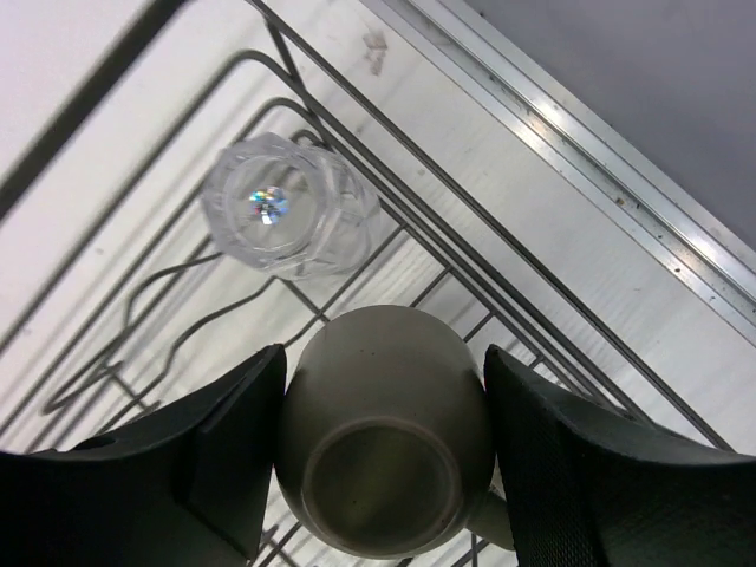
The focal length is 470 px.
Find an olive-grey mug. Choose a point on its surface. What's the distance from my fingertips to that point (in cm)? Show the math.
Where the fingertips would meet: pixel (383, 346), depth ≈ 14.9 cm
Olive-grey mug: pixel (384, 454), depth ≈ 10.7 cm
Ahead = object depth − fingertip depth = 10.7 − 14.9 = -4.2 cm
Right of the fingertips ≈ 0.1 cm
Down from the fingertips ≈ 2.0 cm
Straight-line distance = √(ahead² + right² + down²) = √((-4.2)² + 0.1² + 2.0²) = 4.7 cm
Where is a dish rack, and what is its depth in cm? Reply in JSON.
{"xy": [69, 396], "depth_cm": 28.5}
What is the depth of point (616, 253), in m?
0.23
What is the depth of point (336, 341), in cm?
13.8
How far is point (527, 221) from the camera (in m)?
0.23
